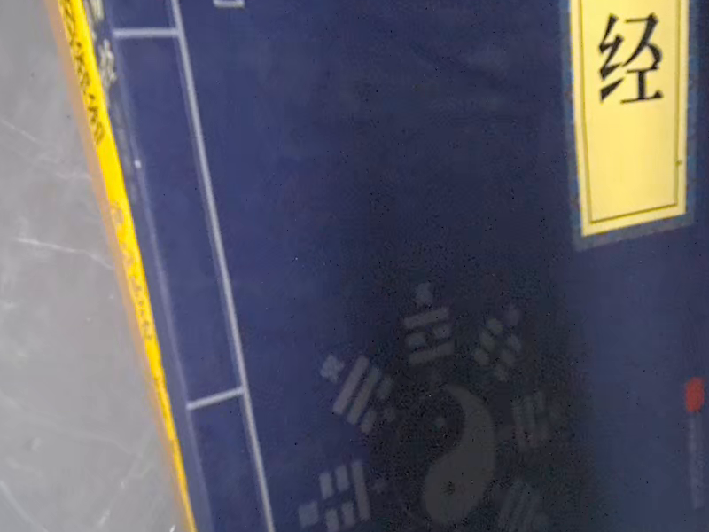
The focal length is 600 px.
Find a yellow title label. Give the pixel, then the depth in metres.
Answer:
[634, 152], 0.133 metres

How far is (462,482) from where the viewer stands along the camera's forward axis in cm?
11.3

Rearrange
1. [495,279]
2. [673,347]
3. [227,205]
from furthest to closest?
[673,347] > [495,279] > [227,205]

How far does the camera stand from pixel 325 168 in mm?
99

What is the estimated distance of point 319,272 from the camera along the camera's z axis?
0.098 meters

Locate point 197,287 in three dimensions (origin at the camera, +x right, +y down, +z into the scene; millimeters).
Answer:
(-23, 3, 88)

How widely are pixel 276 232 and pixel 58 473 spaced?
86 mm

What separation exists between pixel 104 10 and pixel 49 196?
6.7 cm

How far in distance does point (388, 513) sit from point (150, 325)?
52 millimetres

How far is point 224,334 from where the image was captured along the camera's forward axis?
9.0cm

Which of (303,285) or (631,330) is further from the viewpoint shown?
(631,330)

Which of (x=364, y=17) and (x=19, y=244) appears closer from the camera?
(x=364, y=17)

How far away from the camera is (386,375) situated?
0.105 metres

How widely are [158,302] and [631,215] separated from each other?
0.331 ft

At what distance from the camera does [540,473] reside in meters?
0.123

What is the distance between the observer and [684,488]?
14.7cm

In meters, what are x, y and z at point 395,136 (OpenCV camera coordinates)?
(0.007, -0.020, 0.106)

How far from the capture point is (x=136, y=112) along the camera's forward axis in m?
0.085
